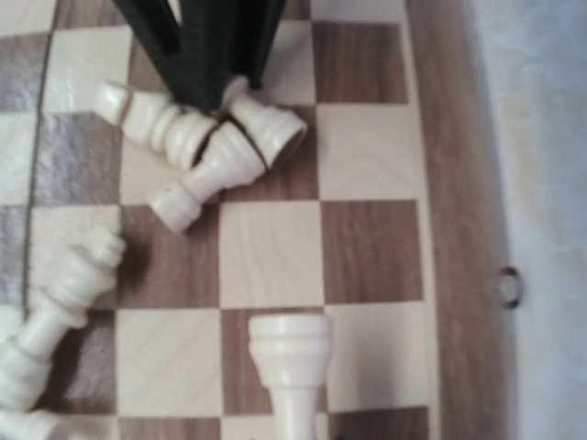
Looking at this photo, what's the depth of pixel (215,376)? 5.0 inches
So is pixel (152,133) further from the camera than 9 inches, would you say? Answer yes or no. no
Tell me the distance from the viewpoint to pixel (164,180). 5.3 inches
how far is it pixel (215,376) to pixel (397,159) 3.3 inches
